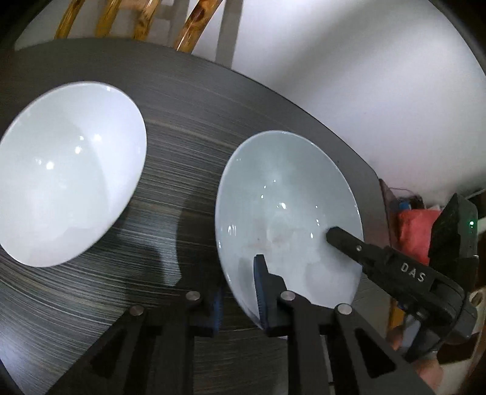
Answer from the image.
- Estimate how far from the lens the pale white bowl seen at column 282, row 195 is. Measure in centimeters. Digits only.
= 16.2
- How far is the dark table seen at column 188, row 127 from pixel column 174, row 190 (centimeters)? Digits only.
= 6.7
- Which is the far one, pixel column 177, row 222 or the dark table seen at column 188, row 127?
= dark table seen at column 188, row 127
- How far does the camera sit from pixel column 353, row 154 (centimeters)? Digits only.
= 37.1
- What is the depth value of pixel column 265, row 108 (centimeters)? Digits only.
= 23.2
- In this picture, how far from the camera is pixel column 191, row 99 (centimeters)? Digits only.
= 17.2
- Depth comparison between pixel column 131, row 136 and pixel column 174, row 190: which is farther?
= pixel column 174, row 190
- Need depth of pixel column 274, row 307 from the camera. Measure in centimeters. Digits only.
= 7.2
